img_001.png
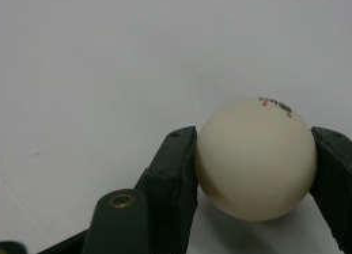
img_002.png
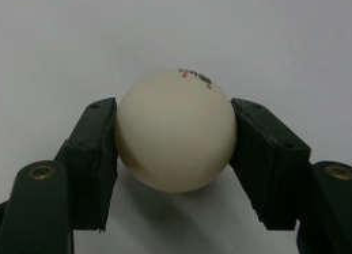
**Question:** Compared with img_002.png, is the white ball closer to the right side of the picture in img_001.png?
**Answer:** yes

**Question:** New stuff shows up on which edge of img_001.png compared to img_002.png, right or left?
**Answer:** left

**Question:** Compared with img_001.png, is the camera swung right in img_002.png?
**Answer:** yes

